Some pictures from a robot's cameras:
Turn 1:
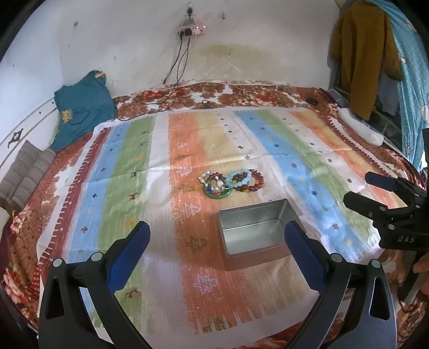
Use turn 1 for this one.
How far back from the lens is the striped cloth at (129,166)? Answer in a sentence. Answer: That's 18.0 in.
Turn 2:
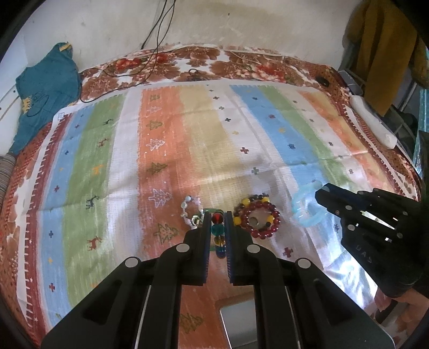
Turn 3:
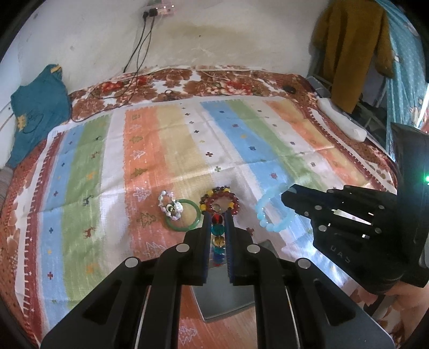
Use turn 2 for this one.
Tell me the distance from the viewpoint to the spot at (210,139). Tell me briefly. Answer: Maybe 14.8 in.
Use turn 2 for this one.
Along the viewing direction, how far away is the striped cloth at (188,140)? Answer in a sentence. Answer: It's about 14.5 in away.
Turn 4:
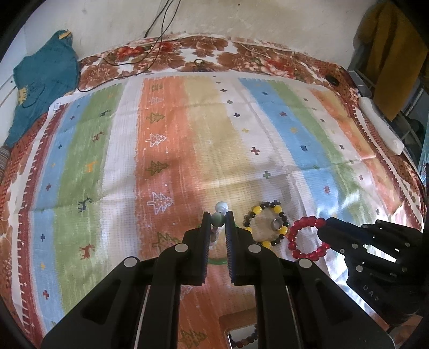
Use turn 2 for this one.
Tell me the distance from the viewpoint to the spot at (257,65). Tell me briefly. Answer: Maybe 26.0 in.
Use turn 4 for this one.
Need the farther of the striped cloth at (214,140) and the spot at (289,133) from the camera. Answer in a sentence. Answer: The more distant is the spot at (289,133).
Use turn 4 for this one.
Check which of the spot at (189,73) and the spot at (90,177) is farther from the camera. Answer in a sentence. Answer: The spot at (189,73) is the more distant one.
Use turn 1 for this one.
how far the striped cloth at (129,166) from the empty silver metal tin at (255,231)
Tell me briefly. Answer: Looks like 15.8 in.
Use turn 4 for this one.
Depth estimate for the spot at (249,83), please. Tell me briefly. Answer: About 19.3 in.
